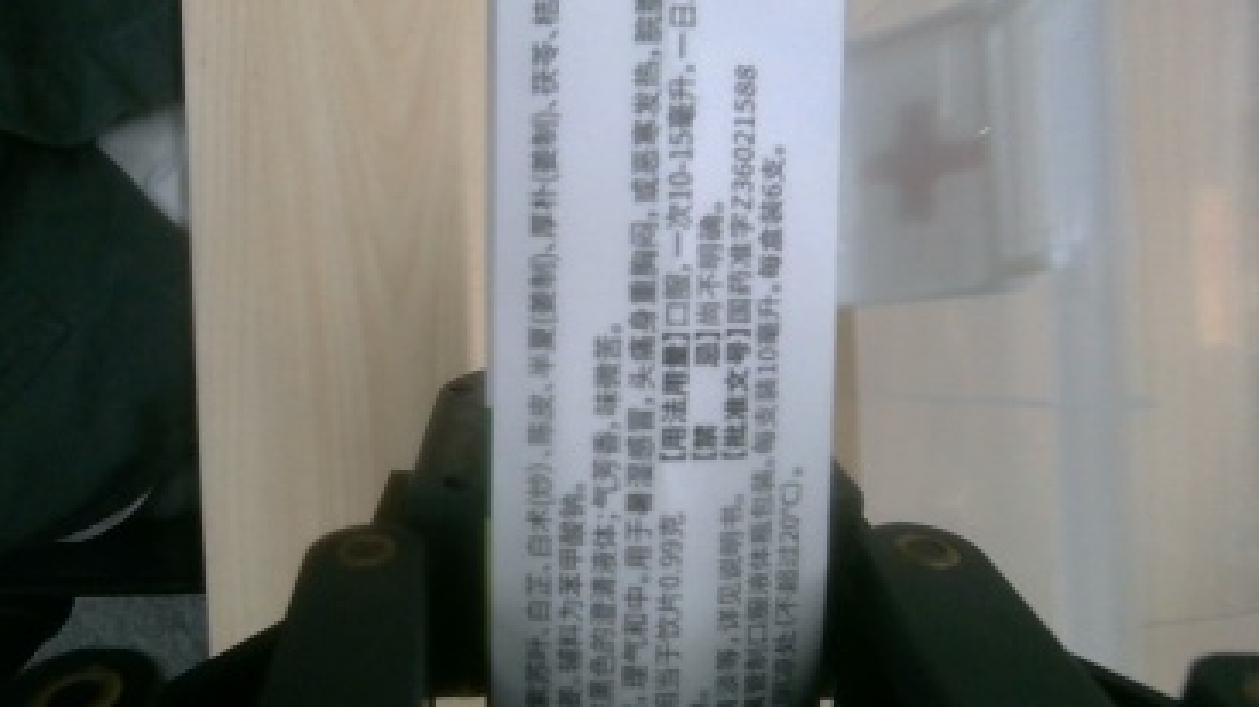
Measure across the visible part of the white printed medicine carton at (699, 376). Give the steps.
Actual size ≈ 3.1 cm
Edge pixels: (488, 375), (831, 378)
Size in the image = sqrt((831 - 488)^2 + (378 - 375)^2) = 343 px
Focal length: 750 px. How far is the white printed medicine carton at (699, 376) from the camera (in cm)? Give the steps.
Distance = focal length * actual size / size in the image = 750 * 3.1 / 343 = 6.8 cm
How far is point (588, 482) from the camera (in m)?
0.066
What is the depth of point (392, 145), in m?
0.235
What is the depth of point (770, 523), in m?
0.068
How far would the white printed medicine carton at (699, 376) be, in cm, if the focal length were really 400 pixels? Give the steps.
Distance = focal length * actual size / size in the image = 400 * 3.1 / 343 = 3.6 cm
